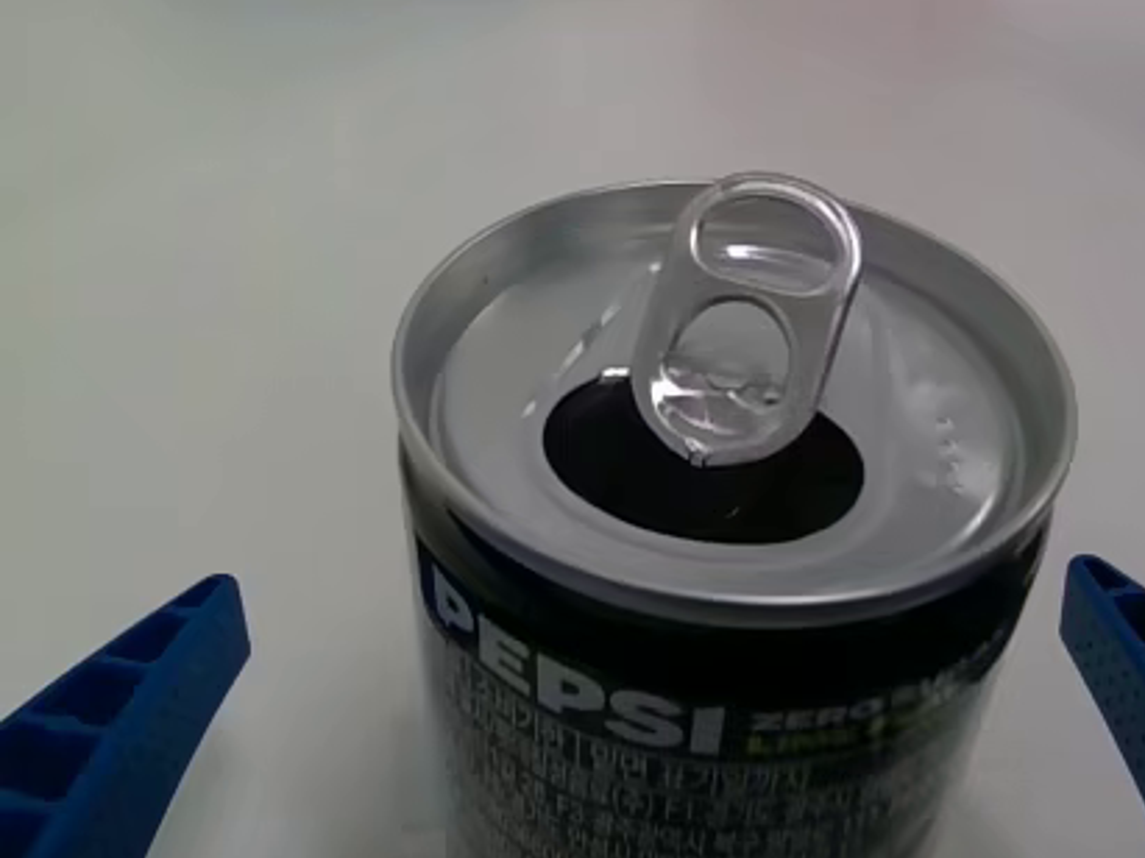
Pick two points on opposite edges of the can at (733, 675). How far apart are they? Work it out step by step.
Actual size: about 4.5 cm
Endpoints: (434, 703), (1000, 652)
Size in pixels = sqrt((1000 - 434)^2 + (703 - 652)^2) = 568 px
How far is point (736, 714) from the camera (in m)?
0.071
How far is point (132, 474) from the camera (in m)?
0.215
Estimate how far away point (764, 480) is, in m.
0.082
